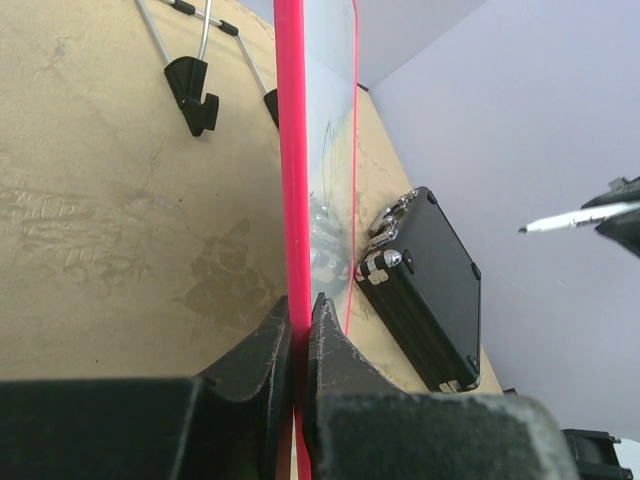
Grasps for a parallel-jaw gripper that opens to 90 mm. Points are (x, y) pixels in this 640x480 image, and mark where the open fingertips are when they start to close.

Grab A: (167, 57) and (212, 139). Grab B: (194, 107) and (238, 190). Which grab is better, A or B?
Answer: A

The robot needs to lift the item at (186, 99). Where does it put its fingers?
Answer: [[167, 58], [210, 137]]

